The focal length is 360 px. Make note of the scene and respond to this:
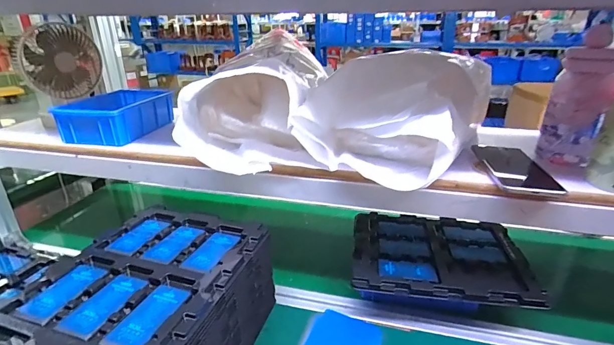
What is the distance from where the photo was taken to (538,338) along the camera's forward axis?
1.735 feet

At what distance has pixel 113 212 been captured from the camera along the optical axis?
1.13 m

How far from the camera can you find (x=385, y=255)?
61.1cm

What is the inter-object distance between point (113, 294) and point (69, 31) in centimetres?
57.8

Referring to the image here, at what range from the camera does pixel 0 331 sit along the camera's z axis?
1.178 feet

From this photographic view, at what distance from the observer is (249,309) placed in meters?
0.51

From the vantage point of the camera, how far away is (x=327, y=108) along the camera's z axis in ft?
1.80

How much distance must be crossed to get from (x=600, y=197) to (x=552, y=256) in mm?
383

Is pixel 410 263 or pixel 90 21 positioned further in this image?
pixel 90 21

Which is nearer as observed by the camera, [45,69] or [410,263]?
[410,263]

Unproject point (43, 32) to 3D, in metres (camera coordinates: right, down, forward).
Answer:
(-0.502, -0.266, 0.681)

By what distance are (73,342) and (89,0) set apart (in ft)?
2.71

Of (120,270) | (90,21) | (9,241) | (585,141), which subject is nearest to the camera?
(120,270)

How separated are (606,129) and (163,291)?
0.58 metres

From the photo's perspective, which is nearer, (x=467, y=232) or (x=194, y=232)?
(x=194, y=232)

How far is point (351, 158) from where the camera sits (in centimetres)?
55.1

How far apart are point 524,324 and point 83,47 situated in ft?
3.15

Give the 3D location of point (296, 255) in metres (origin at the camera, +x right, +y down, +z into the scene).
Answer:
(-0.025, 0.199, 0.855)

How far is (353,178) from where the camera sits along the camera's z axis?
19.58 inches

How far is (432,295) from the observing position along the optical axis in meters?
0.53

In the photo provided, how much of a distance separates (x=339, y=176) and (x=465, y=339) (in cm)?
30.7

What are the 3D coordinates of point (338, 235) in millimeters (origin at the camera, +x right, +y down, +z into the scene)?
(70, 140, 795)

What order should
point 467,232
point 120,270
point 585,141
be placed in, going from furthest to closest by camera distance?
point 467,232 → point 585,141 → point 120,270
